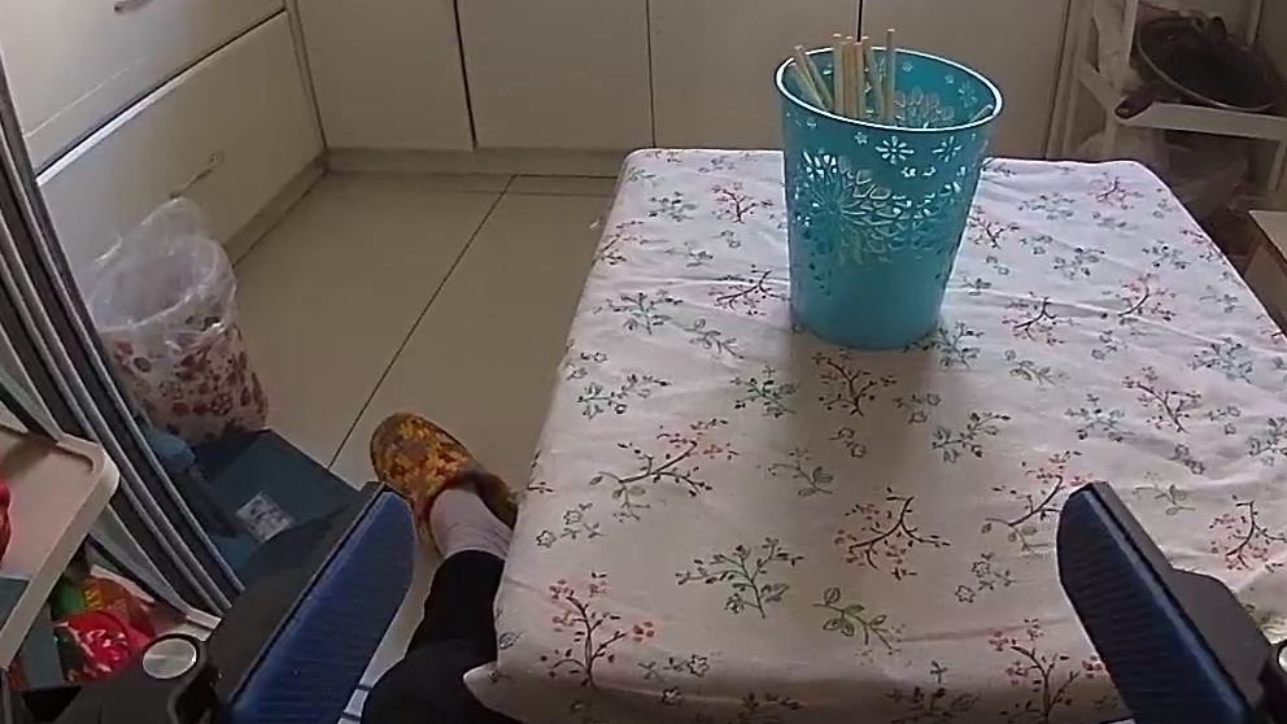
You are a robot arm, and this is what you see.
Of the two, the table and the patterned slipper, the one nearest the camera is the table.
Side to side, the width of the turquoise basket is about 0.11 m.
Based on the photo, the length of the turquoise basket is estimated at 0.20 m.
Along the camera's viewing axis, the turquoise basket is 0.44 m out.
